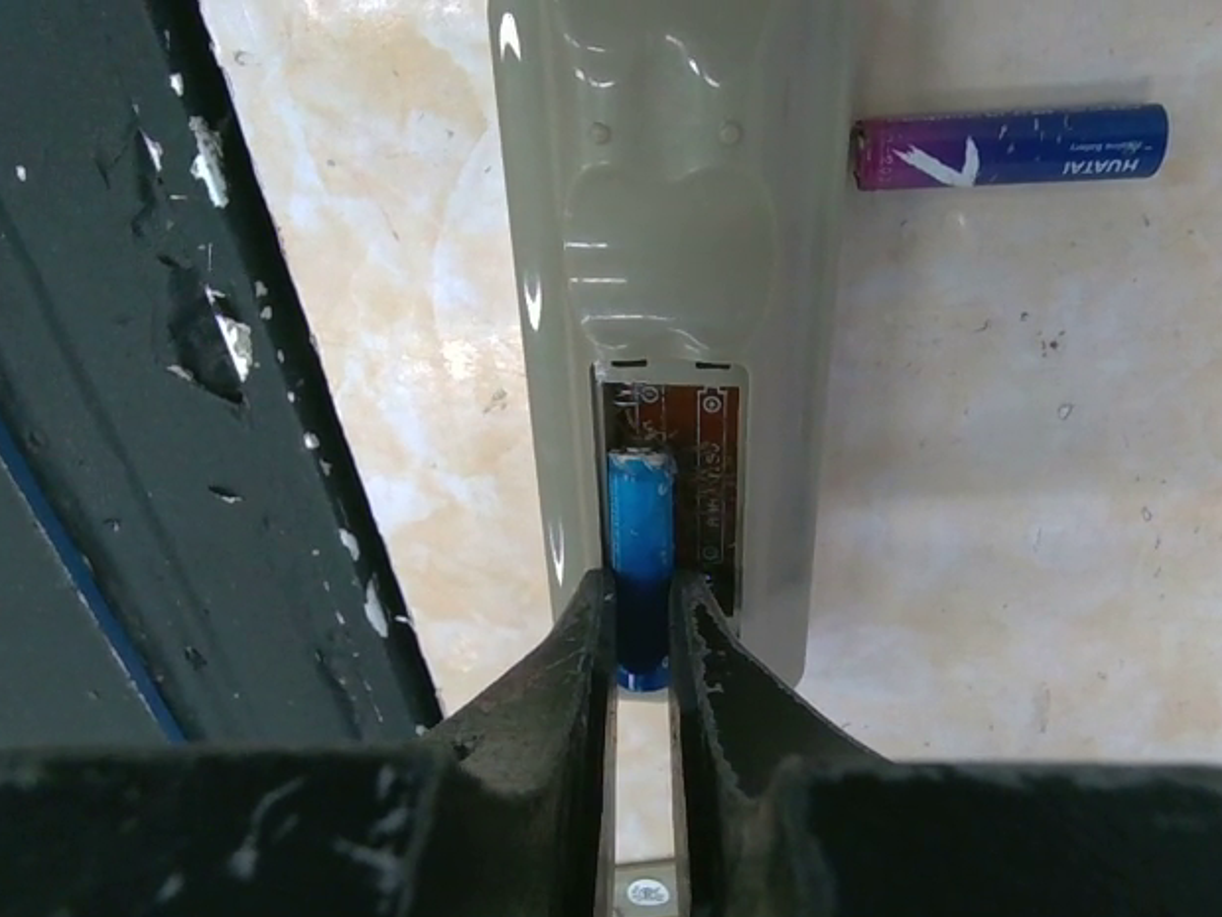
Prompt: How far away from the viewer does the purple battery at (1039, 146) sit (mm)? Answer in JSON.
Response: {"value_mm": 121}

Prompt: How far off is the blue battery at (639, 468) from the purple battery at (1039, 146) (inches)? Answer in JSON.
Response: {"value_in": 3}

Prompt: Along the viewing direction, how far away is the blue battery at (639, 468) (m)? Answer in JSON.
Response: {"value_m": 0.13}

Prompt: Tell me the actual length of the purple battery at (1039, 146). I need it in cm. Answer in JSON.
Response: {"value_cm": 4}

